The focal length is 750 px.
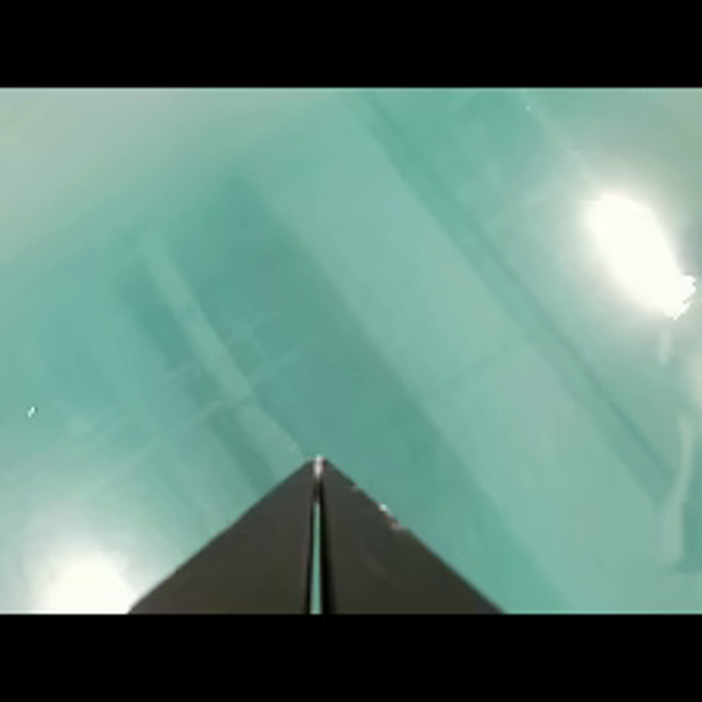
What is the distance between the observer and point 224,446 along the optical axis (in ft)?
1.572

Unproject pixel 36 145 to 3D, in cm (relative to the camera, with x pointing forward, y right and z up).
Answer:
(53.8, -20.8, 15.6)

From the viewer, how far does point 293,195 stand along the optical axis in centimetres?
53.2

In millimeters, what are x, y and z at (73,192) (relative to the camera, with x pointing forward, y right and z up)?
(529, -178, 120)

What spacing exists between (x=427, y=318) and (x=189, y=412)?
169 mm

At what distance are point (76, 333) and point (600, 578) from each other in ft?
1.206

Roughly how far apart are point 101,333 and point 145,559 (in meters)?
0.150

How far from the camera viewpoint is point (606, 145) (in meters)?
0.556

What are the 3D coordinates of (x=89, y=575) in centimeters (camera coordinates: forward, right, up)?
(45.7, -14.4, -12.9)

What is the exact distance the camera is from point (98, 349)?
0.497 m

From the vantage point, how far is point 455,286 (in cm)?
51.5

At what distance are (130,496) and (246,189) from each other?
22.6cm

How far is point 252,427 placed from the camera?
48.2cm

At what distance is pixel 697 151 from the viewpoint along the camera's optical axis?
0.557m

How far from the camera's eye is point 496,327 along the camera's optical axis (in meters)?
0.506

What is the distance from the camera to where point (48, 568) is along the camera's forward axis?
457mm

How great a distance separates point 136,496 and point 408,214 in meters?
0.265

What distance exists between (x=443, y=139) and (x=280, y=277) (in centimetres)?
16.2
